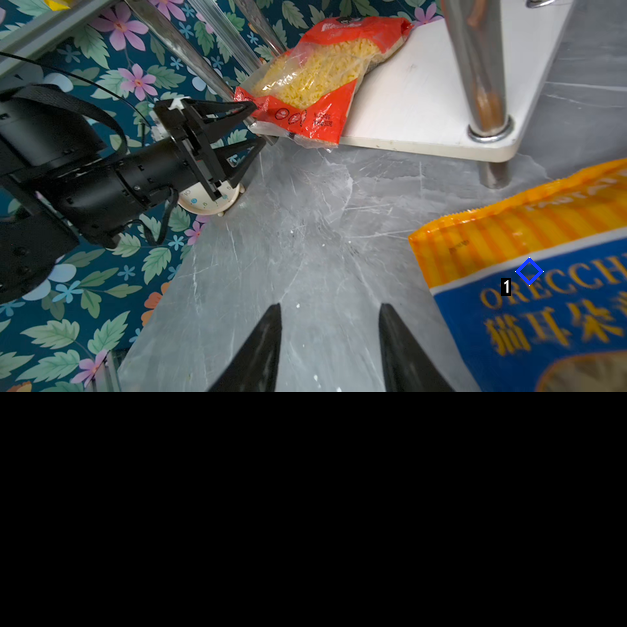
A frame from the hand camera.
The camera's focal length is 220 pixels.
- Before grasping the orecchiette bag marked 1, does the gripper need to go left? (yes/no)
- no
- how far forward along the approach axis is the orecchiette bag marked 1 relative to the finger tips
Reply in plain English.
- Estimated 1.3 inches.
